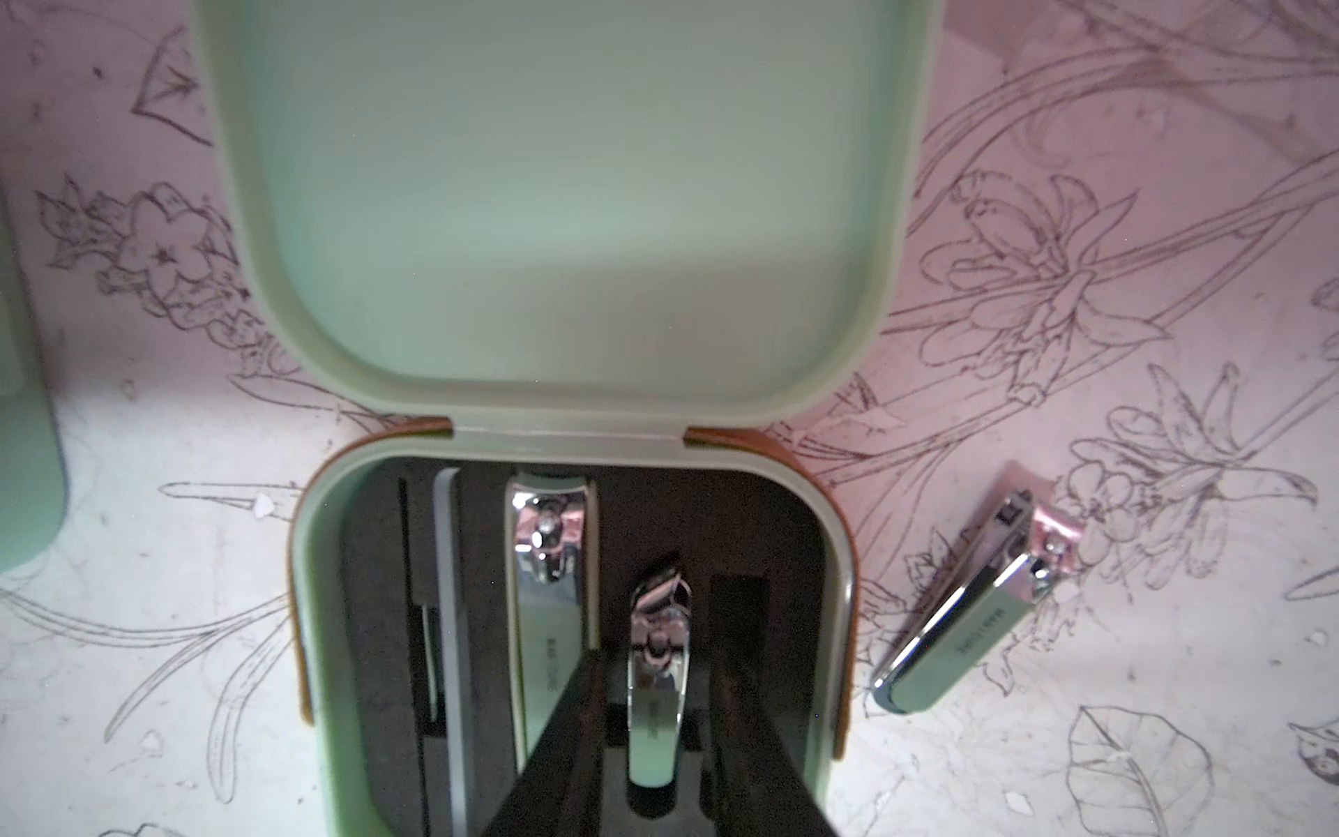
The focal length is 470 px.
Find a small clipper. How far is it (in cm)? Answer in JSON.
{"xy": [1020, 556], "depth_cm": 9.4}
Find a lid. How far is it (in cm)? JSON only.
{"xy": [569, 210], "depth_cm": 9.3}
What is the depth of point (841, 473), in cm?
10.4
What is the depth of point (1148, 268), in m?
0.094
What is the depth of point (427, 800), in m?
0.108
